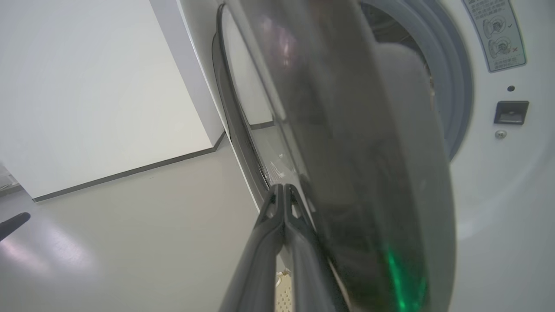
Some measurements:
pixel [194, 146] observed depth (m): 1.6
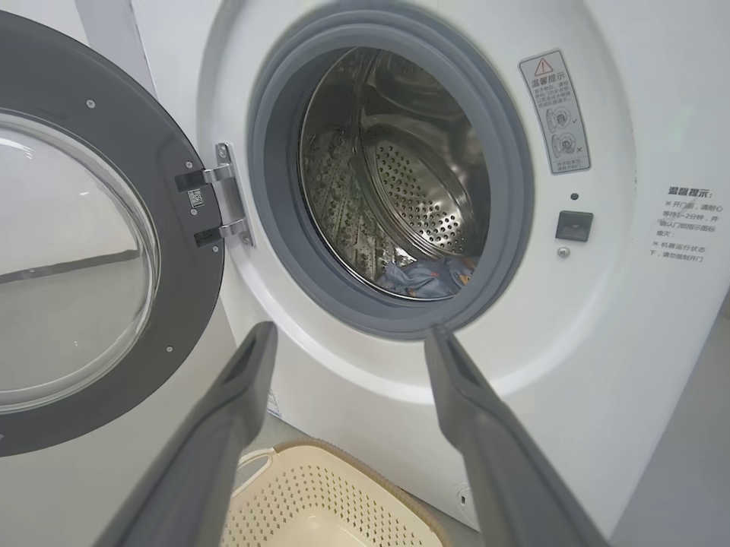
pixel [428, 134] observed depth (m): 0.6
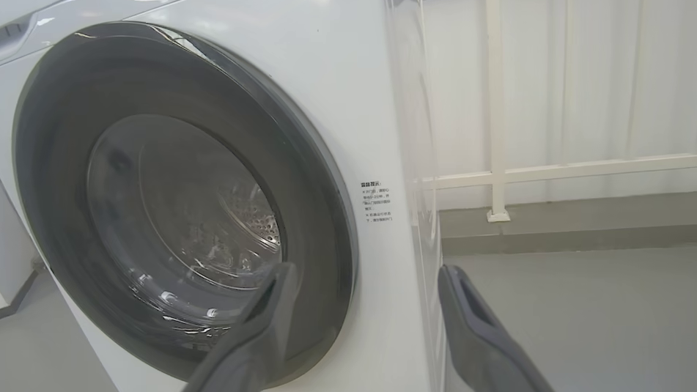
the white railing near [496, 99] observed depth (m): 1.0
